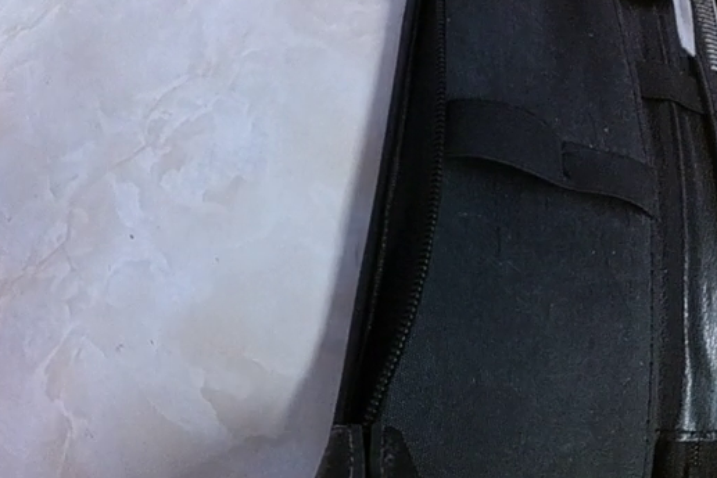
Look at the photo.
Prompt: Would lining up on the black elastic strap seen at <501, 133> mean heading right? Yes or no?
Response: Yes

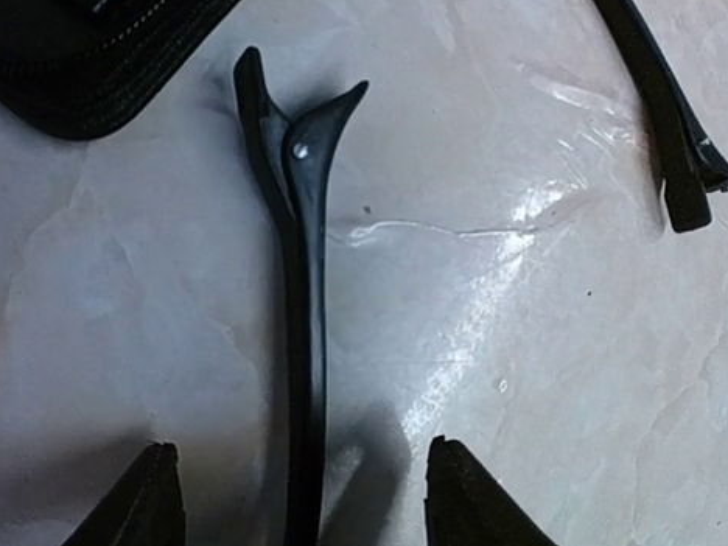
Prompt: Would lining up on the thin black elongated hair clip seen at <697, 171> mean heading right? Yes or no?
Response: Yes

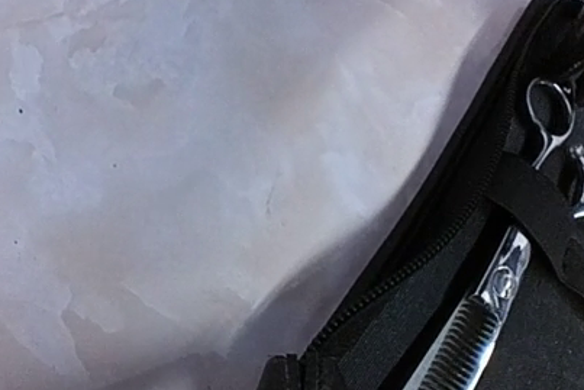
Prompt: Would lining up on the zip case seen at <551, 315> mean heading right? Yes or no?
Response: Yes

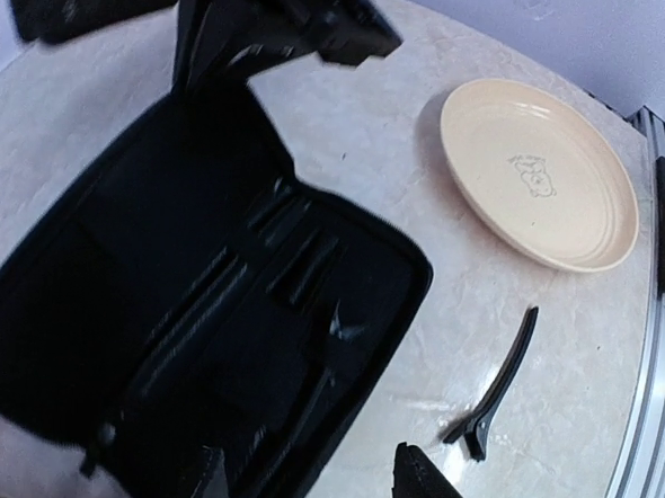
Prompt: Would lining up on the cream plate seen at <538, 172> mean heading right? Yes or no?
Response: Yes

